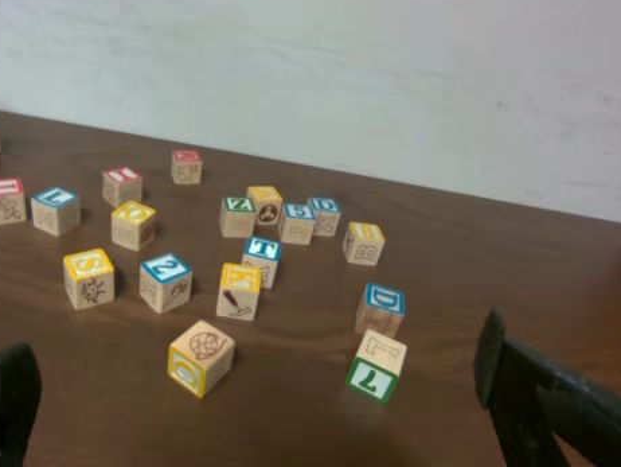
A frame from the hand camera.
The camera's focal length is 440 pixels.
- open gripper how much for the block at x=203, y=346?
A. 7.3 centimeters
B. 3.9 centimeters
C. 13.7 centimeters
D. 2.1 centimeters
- B.
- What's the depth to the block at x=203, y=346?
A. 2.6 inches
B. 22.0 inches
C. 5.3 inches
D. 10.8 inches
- D.
